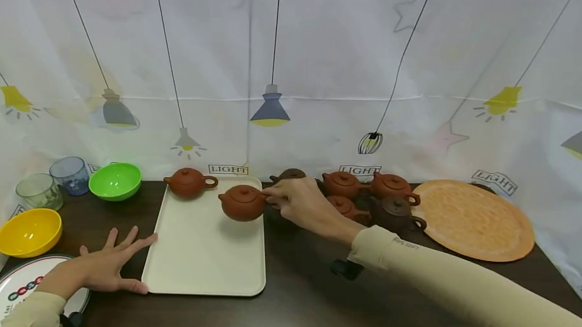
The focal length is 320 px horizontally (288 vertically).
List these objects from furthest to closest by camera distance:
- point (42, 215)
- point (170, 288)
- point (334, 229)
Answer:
point (42, 215) → point (170, 288) → point (334, 229)

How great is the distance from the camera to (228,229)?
2.054ft

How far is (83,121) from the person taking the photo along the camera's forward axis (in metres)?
0.59

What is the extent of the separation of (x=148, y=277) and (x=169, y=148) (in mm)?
295

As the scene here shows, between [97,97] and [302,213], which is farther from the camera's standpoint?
[97,97]

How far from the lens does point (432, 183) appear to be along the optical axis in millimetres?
767

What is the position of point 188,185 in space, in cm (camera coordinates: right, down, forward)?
(-22.5, 5.3, 66.5)

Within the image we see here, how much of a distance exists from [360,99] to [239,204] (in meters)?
0.30

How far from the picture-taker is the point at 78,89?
0.53 meters

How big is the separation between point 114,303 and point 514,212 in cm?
78.3

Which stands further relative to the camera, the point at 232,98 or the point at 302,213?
the point at 232,98

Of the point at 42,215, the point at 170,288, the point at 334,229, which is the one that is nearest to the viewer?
the point at 334,229

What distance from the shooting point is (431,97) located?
0.61 meters

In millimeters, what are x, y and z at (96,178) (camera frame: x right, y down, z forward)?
(-446, 39, 661)

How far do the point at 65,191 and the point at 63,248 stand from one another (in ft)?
0.60

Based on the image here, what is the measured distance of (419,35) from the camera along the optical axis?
519 millimetres

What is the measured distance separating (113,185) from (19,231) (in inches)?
8.05

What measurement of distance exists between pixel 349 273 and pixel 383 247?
0.275 ft

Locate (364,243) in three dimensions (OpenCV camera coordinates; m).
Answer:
(0.092, 0.114, 0.429)

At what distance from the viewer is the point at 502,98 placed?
0.61 metres

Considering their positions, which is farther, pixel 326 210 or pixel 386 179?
pixel 386 179

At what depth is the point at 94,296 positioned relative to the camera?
499mm

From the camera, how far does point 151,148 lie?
0.66 m
